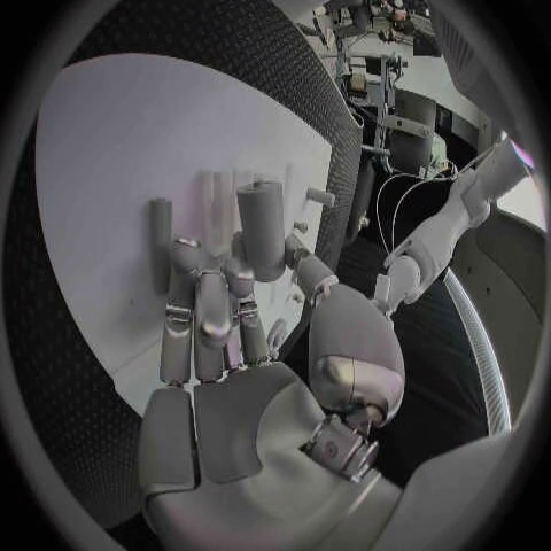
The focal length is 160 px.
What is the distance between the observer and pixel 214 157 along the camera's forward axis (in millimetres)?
101

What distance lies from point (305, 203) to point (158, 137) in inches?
8.53

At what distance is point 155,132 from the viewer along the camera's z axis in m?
0.063

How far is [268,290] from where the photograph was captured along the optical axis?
231 millimetres

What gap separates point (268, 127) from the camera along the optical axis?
129mm

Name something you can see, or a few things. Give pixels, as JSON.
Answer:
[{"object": "grey peg", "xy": [263, 227]}]

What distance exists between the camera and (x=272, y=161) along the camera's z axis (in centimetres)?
15.0

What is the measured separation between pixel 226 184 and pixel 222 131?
35 mm

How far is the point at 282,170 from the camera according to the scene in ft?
0.550

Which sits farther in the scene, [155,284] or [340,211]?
[340,211]

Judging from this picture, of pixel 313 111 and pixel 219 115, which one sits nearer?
pixel 219 115

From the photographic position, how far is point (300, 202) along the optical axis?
0.223 metres

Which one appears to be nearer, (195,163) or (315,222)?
(195,163)

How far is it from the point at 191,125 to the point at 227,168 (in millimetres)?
42

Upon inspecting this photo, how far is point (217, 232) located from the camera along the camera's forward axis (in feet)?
0.417

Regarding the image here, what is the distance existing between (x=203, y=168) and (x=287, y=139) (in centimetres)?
11.2

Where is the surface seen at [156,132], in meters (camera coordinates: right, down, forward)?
(-0.070, -0.070, 0.064)

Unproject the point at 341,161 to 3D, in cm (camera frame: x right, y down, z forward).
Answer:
(18.1, -23.4, 33.3)
